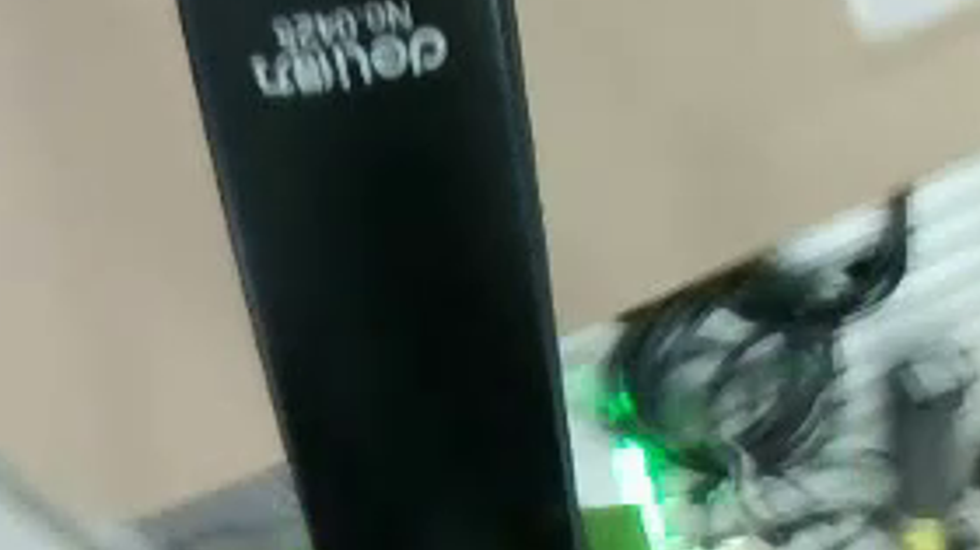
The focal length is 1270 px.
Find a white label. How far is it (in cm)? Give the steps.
Position in the image: (337, 50)
Edge pixels: (250, 63), (441, 35)
Size in pixels = √((441 - 250)² + (63 - 35)²) = 193 px
Real size ≈ 1.5 cm
Depth = focal length × real size / size in pixels = 1270 × 1.5 / 193 = 9.9 cm
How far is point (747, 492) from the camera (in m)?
0.773
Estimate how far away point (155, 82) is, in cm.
45.5
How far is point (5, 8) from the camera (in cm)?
43.1
